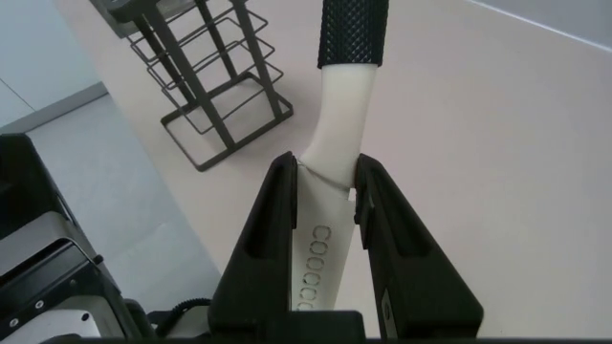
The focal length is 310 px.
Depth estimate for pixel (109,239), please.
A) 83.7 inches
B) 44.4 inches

B

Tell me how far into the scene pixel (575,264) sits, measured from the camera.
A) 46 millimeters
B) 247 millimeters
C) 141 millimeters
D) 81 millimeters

B

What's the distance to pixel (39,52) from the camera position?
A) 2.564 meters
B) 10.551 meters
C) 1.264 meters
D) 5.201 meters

C

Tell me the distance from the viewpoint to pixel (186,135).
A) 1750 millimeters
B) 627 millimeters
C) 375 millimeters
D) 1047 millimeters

C

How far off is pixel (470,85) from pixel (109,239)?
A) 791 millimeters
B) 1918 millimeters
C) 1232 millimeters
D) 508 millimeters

C

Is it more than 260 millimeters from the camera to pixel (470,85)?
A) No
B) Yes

B

